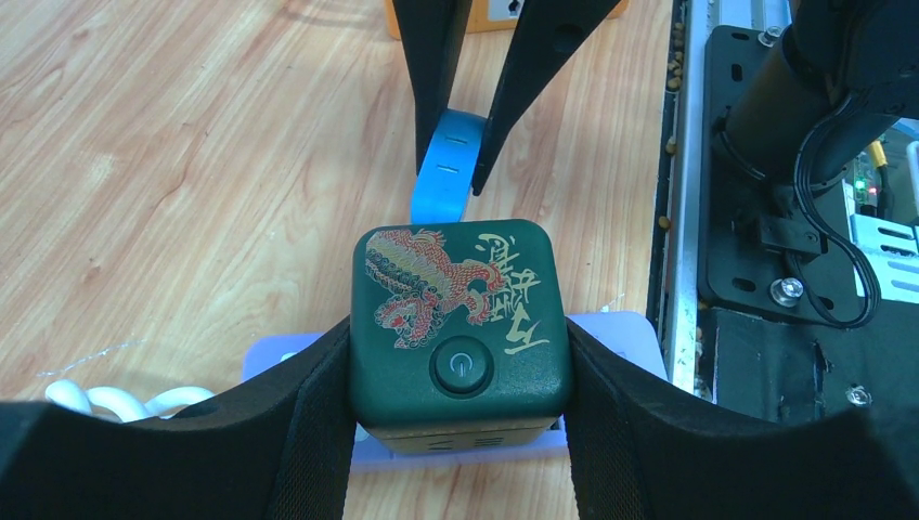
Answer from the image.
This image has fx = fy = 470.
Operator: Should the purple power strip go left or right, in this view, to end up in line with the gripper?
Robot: Left.
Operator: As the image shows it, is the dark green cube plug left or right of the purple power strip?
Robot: Left.
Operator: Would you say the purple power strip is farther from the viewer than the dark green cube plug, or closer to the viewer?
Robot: Farther.
